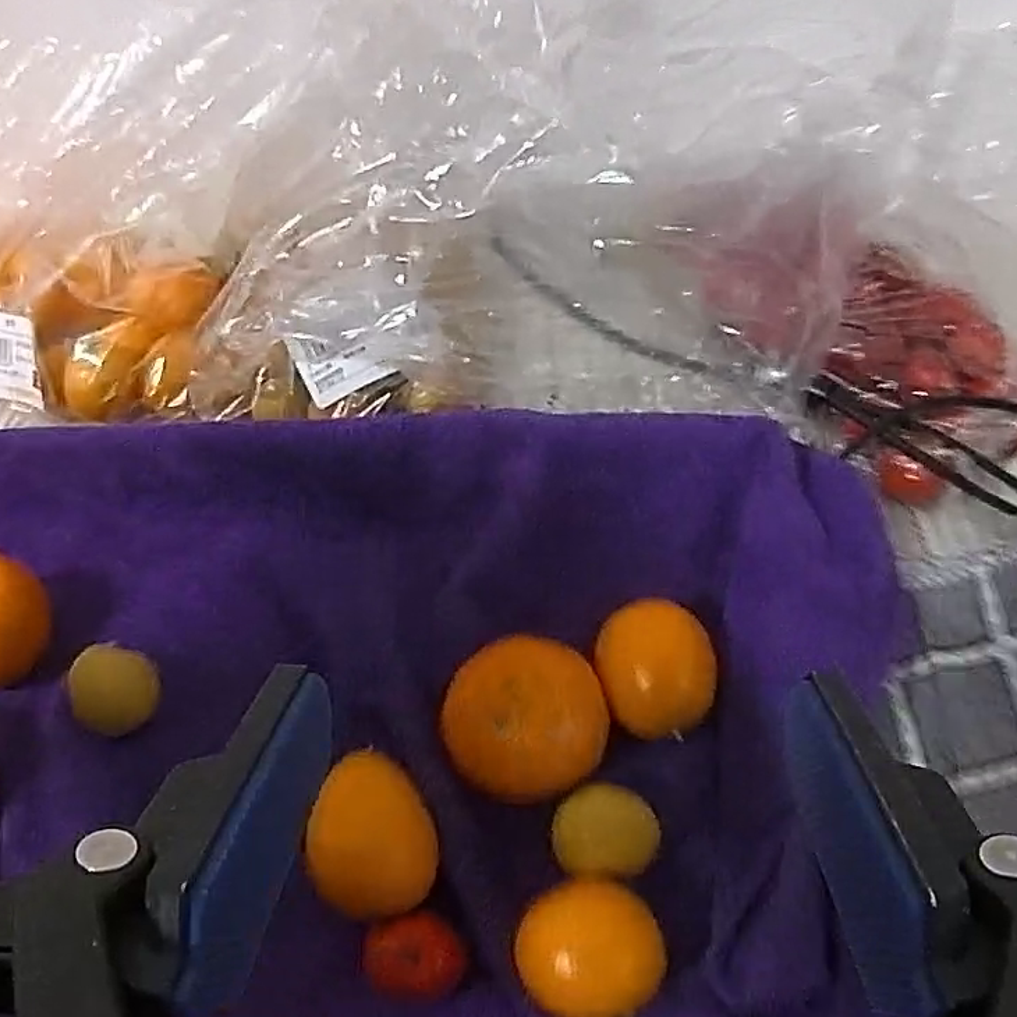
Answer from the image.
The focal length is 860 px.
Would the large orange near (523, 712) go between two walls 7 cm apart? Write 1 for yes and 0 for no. 1
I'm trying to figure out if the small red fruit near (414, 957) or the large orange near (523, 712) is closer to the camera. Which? small red fruit
